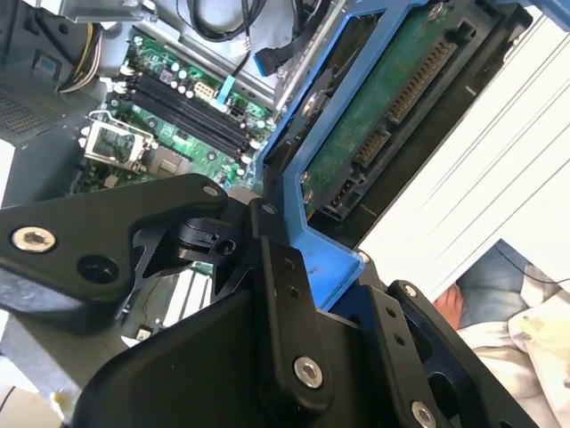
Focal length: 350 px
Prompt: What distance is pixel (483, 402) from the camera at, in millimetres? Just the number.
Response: 83

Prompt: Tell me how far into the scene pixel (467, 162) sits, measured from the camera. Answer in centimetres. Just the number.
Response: 44.9

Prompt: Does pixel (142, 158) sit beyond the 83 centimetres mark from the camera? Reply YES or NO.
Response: NO.

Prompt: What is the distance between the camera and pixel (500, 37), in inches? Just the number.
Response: 4.0

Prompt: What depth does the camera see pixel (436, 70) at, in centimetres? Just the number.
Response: 10.8

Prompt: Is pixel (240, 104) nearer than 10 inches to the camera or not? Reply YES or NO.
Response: NO.

